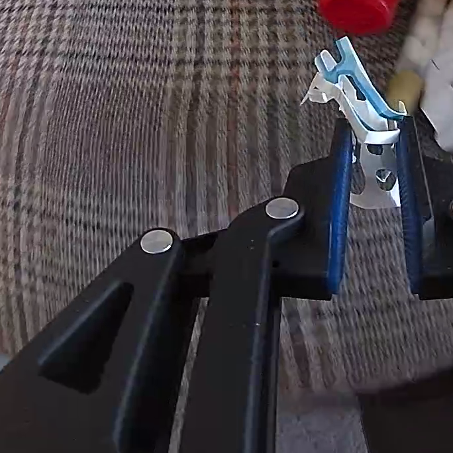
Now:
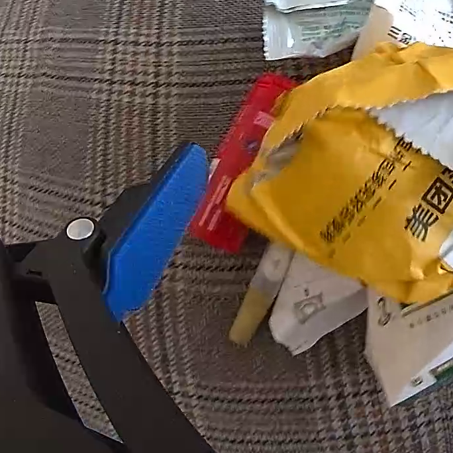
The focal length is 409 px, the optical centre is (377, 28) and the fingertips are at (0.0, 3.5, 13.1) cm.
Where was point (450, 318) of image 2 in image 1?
out of view
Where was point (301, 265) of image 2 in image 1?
[452, 38]
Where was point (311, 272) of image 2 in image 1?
out of view
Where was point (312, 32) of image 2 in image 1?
out of view
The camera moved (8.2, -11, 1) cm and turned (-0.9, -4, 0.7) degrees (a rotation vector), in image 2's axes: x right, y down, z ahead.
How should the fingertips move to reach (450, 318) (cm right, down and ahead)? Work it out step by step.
Match in image 1: out of view, so can't triangulate
Depth by eye ≈ 12.1 cm
Right of the camera ≈ 2.7 cm
Down from the camera ≈ 10.7 cm
From the fingertips = (right, down, depth) − fingertips = (2.7, 10.7, 12.1) − (0.0, 3.5, 13.1) = (2.7, 7.2, -1.0) cm
Between the fingers? no
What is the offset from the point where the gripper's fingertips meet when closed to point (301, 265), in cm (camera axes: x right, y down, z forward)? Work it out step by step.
Match in image 1: (452, 38)
Lens distortion: too large to triangulate
Depth by eye ≈ 17.2 cm
Right of the camera ≈ -3.7 cm
Down from the camera ≈ 11.5 cm
From the fingertips = (right, down, depth) − fingertips = (-3.7, 11.5, 17.2) − (0.0, 3.5, 13.1) = (-3.7, 8.0, 4.1) cm
Between the fingers? no
